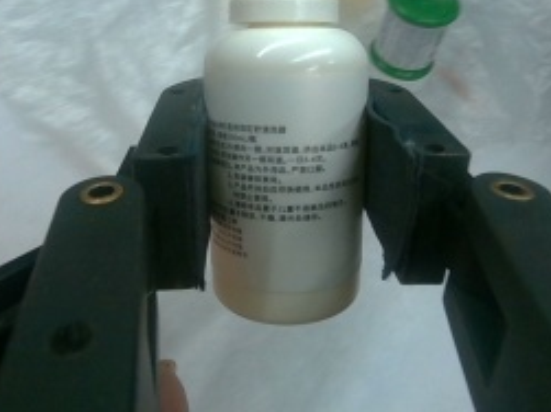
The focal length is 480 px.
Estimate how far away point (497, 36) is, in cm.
32.3
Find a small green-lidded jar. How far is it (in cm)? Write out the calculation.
Location: (422, 12)
Edges: (386, 15), (437, 41)
Size in the image = sqrt((437 - 386)^2 + (41 - 15)^2) = 57 px
Real size ≈ 3.1 cm
Depth = focal length * real size / size in the image = 480 * 3.1 / 57 = 26.1 cm
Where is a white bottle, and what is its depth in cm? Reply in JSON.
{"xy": [286, 64], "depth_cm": 7.8}
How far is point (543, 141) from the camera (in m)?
0.271
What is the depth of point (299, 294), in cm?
9.3
